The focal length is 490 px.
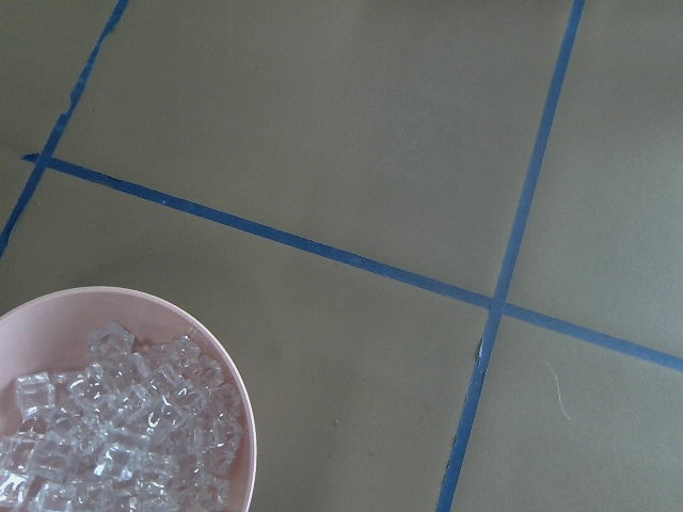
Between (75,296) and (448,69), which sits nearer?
(75,296)

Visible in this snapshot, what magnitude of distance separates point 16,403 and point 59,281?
0.340 ft

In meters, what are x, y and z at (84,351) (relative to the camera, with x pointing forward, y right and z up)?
(0.350, -0.183, -0.069)

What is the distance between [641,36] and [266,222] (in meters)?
0.382

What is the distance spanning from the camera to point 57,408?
0.335 m

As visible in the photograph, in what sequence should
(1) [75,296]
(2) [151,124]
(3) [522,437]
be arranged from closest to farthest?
(1) [75,296] < (3) [522,437] < (2) [151,124]

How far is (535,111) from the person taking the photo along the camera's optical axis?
434 millimetres

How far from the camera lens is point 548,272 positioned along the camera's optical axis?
0.403 m

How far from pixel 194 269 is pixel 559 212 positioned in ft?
1.005

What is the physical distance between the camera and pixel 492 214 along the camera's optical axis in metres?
0.413

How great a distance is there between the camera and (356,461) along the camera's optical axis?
1.219 feet

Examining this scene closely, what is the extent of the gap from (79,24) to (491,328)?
45.5cm

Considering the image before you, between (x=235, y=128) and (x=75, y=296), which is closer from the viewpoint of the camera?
(x=75, y=296)

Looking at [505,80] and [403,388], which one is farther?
[505,80]

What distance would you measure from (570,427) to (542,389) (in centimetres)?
3.4

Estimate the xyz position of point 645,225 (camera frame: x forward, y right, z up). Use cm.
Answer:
(41.2, 25.3, 2.4)

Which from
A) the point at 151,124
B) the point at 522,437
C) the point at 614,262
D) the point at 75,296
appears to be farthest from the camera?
the point at 151,124

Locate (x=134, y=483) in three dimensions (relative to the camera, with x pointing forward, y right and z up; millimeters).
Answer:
(327, -138, -153)

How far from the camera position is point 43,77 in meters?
0.441

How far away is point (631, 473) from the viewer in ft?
1.214

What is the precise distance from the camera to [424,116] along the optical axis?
1.419 ft

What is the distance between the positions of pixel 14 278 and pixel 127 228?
9.8 cm

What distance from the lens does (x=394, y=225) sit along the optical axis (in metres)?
0.411
